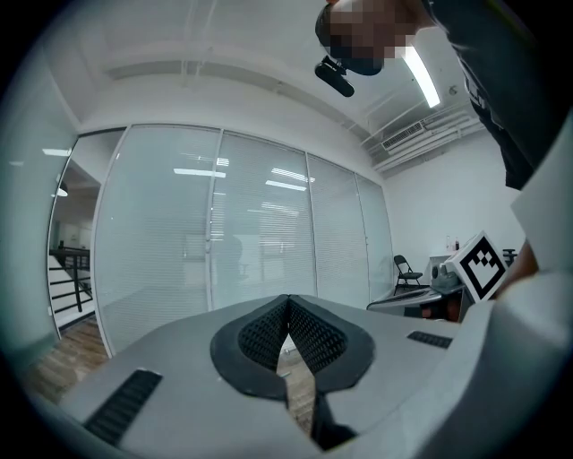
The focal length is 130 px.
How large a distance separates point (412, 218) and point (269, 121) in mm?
3205

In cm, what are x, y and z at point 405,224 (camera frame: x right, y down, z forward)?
(253.6, -11.7, 238.4)

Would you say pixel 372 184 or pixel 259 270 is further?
pixel 372 184

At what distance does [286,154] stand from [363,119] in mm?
1945

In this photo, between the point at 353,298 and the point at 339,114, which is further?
the point at 339,114

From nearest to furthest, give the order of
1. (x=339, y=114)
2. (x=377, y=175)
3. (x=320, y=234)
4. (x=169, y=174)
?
1. (x=169, y=174)
2. (x=320, y=234)
3. (x=339, y=114)
4. (x=377, y=175)

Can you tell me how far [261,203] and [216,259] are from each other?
2.183 feet

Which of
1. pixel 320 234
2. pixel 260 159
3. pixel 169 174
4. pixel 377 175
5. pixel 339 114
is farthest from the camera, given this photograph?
pixel 377 175

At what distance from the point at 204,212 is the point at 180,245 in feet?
1.111

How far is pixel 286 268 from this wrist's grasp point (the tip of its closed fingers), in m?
1.254

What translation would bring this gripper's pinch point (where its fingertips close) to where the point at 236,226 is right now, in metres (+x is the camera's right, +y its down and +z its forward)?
(-0.465, -0.085, 1.051)

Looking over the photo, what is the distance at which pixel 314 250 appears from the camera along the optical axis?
4.924 feet

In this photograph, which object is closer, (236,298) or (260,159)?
(236,298)

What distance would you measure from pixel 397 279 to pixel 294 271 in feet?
8.719

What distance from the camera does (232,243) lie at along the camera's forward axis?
3.674 ft

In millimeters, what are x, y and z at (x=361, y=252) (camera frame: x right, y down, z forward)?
(1121, 343, 1903)

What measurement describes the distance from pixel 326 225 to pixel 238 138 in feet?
4.769

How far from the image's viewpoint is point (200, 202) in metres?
1.031

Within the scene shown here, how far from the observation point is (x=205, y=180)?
42.36 inches

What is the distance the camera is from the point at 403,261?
87.55 inches

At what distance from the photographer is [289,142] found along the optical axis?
160.2 centimetres

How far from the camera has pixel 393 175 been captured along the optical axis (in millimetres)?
2596

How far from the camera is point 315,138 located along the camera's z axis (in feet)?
6.118

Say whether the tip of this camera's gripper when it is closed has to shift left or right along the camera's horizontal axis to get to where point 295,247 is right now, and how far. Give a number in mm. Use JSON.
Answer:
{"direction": "right", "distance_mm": 75}

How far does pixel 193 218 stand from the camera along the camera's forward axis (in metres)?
0.991

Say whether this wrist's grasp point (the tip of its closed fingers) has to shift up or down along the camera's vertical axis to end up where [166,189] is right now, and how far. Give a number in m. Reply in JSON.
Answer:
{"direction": "up", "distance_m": 0.399}

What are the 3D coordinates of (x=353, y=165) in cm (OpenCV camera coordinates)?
(121.1, -120.0, 222.6)
